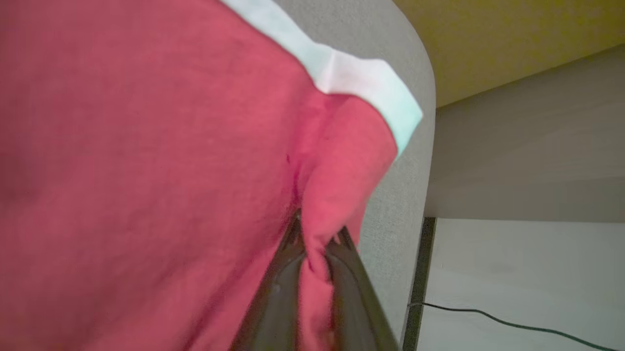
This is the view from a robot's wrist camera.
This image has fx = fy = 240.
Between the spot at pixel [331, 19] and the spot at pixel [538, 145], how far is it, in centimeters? 39.6
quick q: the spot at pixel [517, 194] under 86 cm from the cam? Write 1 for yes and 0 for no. 1
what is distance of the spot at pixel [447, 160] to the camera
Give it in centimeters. 51.0
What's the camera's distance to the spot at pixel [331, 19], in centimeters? 21.8
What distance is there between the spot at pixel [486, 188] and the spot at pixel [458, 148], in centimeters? 10.0
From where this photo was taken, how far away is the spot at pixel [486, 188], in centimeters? 44.6
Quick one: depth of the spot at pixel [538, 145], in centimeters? 37.9
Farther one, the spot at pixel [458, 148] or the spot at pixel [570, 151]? spot at pixel [458, 148]
